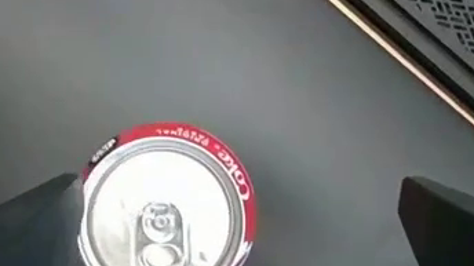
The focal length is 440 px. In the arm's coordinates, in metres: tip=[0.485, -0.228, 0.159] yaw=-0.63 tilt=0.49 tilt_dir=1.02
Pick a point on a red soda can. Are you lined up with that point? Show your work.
Red soda can: at (164, 214)
Spot straight below the gripper: (239, 181)
Error right in the image: about -0.022 m
Error up in the image: about -0.010 m
Image right, in the arm's axes = (cos(yaw), sin(yaw)) = (cos(-0.63), sin(-0.63)) = (0.808, -0.589)
Image up, in the arm's axes = (-sin(yaw), cos(yaw)) = (0.589, 0.808)
Move = error right * image right + error up * image up = -0.022 * (0.808, -0.589) + (-0.010) * (0.589, 0.808) = (-0.024, 0.005) m
Target = tip + move = (0.485, -0.228) + (-0.024, 0.005) = (0.461, -0.223) m
Length of the move = sqrt((-0.024)^2 + 0.005^2) = 0.025 m
Lined up (within 0.02 m)? 0.025 >= 0.02, so no
